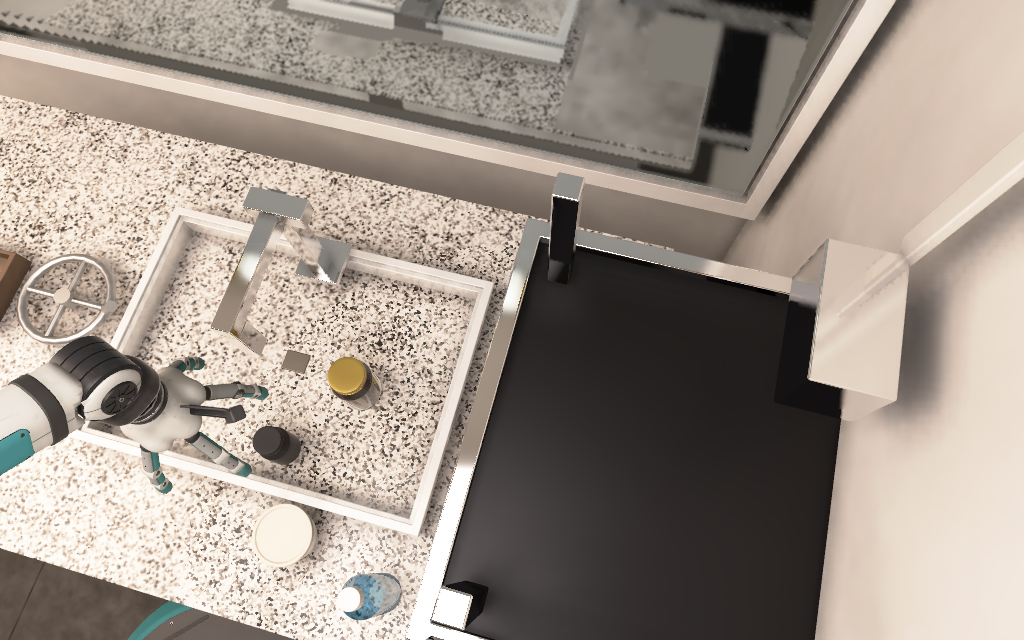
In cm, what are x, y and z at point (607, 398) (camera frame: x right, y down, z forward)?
(9.7, 8.0, 71.7)

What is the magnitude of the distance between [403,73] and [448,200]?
252mm

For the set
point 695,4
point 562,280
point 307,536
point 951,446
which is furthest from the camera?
point 307,536

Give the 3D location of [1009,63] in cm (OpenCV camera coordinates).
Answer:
(38.4, -19.8, 54.3)

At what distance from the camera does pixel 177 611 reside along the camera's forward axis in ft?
5.572

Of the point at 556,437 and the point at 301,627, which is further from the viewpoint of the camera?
the point at 301,627

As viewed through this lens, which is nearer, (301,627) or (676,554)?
(676,554)

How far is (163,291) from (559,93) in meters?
0.793

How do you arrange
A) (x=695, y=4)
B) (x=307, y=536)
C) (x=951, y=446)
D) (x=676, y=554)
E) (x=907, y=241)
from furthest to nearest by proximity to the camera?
(x=307, y=536), (x=695, y=4), (x=676, y=554), (x=907, y=241), (x=951, y=446)

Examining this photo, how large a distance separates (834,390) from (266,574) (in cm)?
93.8

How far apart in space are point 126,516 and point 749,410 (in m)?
1.009

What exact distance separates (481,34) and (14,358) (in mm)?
998

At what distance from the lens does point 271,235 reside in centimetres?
99.3

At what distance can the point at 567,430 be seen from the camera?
0.707 m

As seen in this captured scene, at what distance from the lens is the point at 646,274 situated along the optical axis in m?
0.761

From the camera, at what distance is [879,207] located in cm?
74.1

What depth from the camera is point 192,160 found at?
1.378 metres

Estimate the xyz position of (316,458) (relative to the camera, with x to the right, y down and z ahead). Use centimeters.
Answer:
(-32.8, 23.3, 117.9)

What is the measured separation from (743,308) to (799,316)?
0.547 ft

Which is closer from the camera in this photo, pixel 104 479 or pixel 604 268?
pixel 604 268

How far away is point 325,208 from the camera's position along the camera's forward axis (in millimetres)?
1335

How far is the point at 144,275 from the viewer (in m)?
1.248

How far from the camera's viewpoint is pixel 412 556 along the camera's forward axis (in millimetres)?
1124
